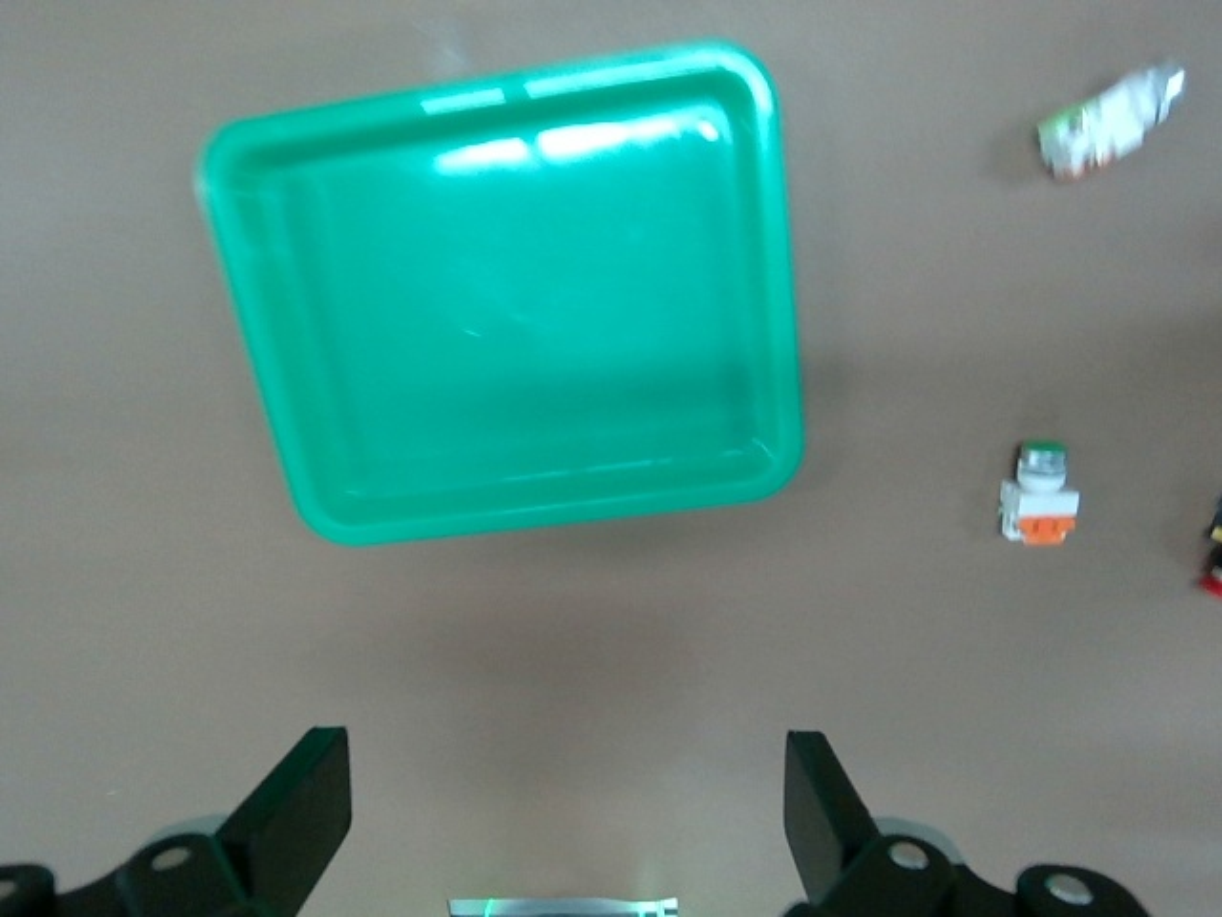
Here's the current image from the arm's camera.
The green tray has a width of 333 mm.
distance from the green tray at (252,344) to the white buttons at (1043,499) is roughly 506 mm
